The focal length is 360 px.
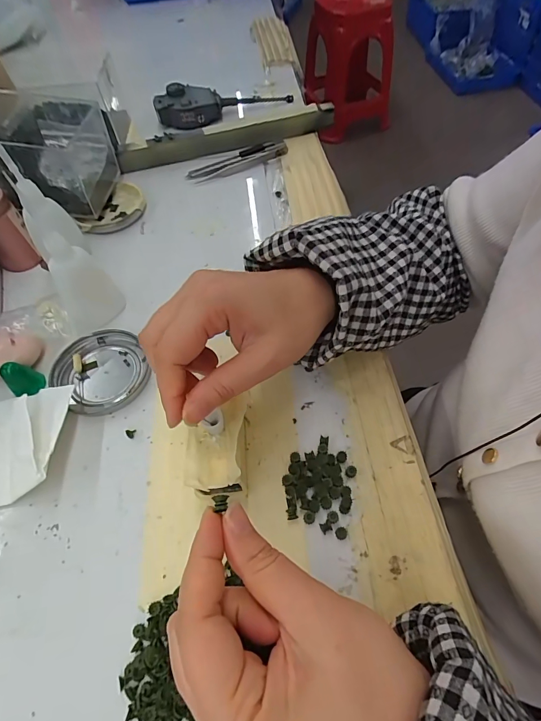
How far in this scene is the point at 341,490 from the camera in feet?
0.779

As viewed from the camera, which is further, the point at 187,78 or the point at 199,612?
the point at 187,78

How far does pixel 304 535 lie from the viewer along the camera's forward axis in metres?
0.229

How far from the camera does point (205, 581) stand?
5.19 inches

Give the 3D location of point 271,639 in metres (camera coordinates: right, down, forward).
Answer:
(0.000, 0.112, 0.134)

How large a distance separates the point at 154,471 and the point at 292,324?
14.9 cm

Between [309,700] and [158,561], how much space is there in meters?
0.146

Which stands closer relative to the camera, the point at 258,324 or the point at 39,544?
the point at 258,324

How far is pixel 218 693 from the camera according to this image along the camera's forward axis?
0.356 ft

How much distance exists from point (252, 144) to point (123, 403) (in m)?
0.385

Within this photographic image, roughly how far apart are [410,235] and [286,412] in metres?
0.176

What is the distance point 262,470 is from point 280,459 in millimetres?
15

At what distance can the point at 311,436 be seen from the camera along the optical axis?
0.267 m

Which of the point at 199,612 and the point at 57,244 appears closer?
the point at 199,612

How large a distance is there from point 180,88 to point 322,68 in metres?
2.040

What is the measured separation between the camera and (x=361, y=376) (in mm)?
293

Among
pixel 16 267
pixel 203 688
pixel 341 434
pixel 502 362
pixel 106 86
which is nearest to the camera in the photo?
pixel 203 688

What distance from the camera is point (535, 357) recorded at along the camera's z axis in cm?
20.8

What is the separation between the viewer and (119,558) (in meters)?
0.230

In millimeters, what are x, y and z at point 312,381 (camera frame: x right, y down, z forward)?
(35, 20, 294)

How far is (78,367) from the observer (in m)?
0.314

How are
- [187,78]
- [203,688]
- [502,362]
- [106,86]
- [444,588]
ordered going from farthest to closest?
[187,78] > [106,86] > [502,362] > [444,588] > [203,688]

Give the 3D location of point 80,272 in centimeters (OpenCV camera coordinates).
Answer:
(-15.0, -6.7, 30.4)
